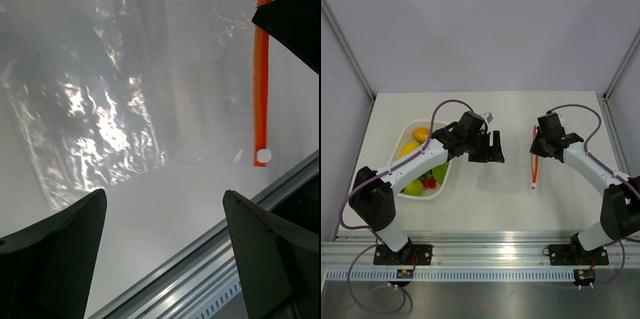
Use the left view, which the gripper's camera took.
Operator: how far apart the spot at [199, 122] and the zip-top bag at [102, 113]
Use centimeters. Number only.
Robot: 12.8
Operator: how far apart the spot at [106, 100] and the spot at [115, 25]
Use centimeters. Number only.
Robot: 7.4
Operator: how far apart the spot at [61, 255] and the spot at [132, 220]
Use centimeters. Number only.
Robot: 24.4
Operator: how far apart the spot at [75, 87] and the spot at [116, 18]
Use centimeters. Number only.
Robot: 7.9
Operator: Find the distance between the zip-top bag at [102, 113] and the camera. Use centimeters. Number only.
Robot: 27.4
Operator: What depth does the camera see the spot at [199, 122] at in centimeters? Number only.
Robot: 33.6
